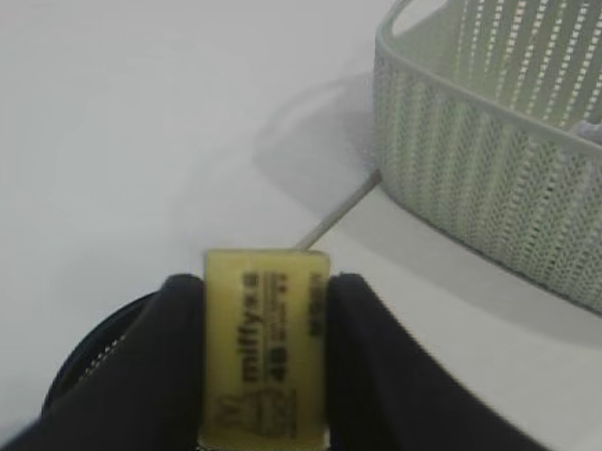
Prompt: I need to line up with the basket at <527, 169>. How far sideways? Reply in plain English.
Response: Maybe 11 cm right.

Prompt: would 40 cm of forward travel leave the gripper short of the basket at <527, 169>
Return a boolean.
Response: false

Prompt: Distance from the end of the fingers to the yellow eraser at <266, 368>, please. Reply in plain English.
Response: About 1 cm.

